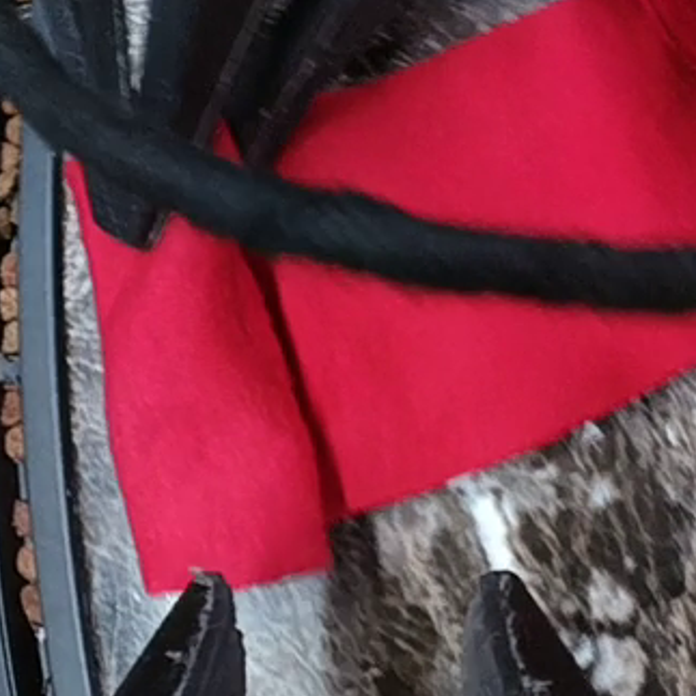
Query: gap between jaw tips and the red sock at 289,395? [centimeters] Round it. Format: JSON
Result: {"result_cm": 5}
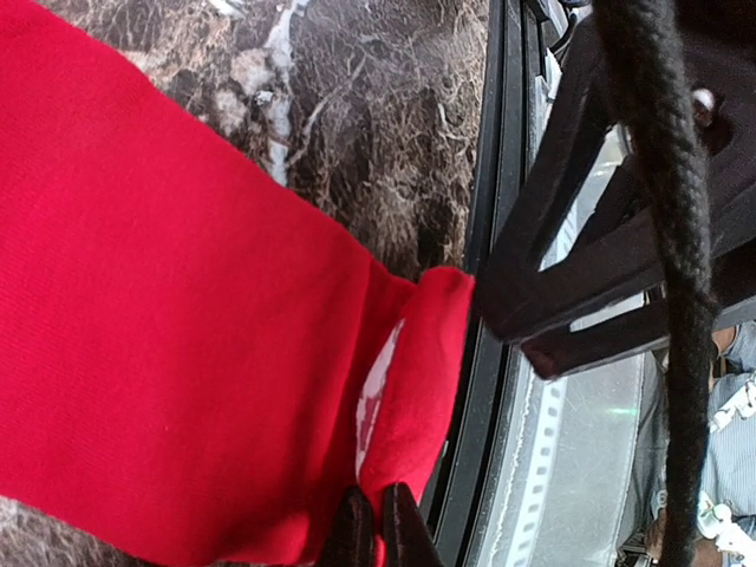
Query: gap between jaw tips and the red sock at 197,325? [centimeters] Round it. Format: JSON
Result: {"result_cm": 6}
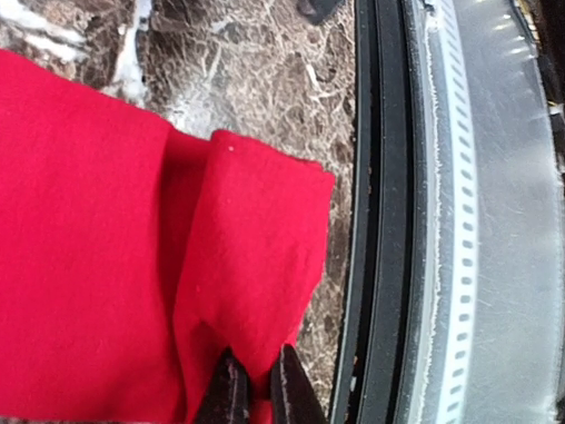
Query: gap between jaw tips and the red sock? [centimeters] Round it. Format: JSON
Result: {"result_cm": 5}
